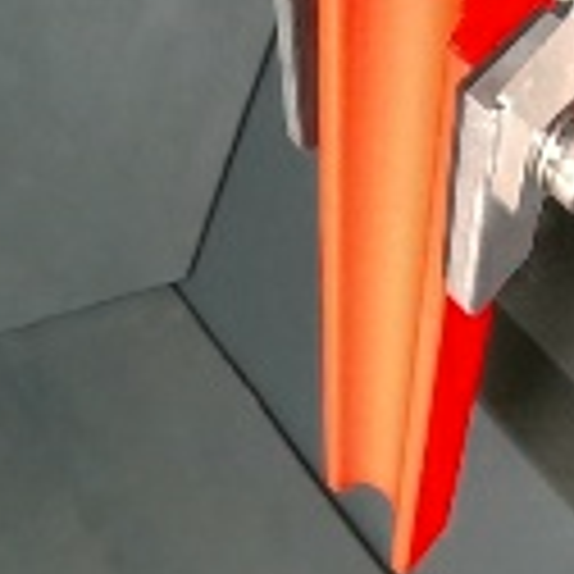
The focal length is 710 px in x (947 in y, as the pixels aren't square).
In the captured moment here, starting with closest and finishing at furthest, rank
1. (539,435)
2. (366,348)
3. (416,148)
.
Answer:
(416,148), (366,348), (539,435)

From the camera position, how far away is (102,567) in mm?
464

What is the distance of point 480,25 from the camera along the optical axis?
0.367ft

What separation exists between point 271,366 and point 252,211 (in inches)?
3.15

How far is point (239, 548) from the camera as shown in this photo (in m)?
0.453

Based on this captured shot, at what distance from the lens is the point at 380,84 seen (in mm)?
145

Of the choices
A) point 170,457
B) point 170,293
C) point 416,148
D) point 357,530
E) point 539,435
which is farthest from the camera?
point 170,293

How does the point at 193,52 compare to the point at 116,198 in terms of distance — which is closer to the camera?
the point at 193,52

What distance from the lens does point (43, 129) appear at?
1.607 feet

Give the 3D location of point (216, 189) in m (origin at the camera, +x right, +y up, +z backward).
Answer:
(-0.047, 0.051, -0.503)

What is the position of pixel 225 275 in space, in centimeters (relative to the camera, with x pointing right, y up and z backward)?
(-4.2, 0.6, -51.2)

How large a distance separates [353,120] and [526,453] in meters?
0.233

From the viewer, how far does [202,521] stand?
18.28 inches

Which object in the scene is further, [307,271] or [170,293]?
[170,293]

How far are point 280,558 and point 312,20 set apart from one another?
348 millimetres

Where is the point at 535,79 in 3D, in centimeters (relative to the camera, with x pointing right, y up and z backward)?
(3.4, 2.2, -9.6)

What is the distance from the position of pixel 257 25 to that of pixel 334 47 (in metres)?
0.333

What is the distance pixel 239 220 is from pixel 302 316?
72 millimetres

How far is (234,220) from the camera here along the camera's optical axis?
19.76 inches

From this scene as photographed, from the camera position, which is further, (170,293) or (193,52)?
(170,293)

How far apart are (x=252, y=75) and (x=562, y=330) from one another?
0.768ft

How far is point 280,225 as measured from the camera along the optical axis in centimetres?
47.7

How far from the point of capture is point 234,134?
0.490 meters
